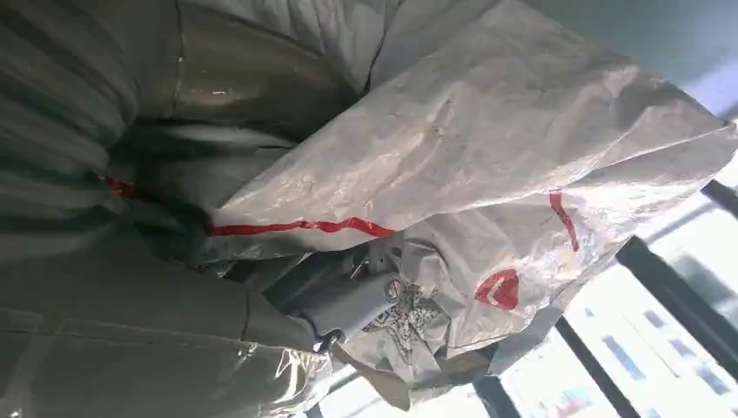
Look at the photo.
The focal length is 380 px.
### What's the depth to the point at 694,302? In m, please.
1.93

### Find the depth of the point at 612,275. In m, please.
2.19

### The point at 664,291 — depth? In m, please.
2.01

### Estimate how far from the lens the point at 696,325 is. In m, please.
1.89

### How much distance lies between the point at 694,302 and the point at 664,291, point to point? In m, please.
0.13

### Work out how far the point at 612,275 is from the point at 696,325. In m, please.
0.43

